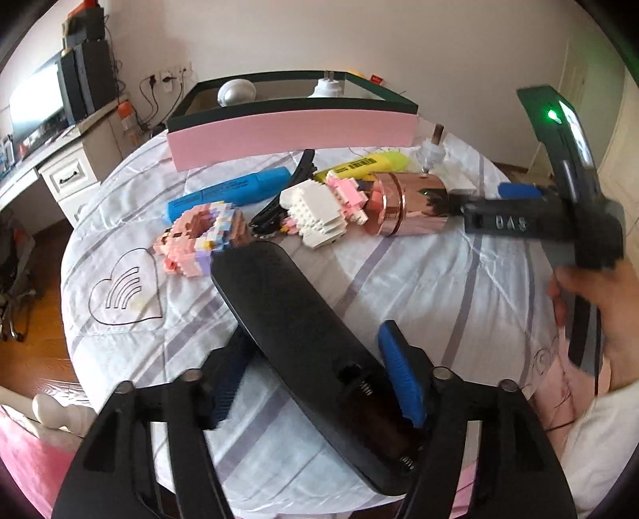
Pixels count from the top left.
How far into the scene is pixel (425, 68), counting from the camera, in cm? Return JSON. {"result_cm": 109.8}
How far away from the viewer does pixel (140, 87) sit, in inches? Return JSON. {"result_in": 30.9}
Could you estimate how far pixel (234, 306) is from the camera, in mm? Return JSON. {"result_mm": 106}
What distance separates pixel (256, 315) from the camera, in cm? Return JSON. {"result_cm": 10.4}
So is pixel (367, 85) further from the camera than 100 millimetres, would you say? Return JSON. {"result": true}
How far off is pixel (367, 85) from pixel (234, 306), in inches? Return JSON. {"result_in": 15.5}
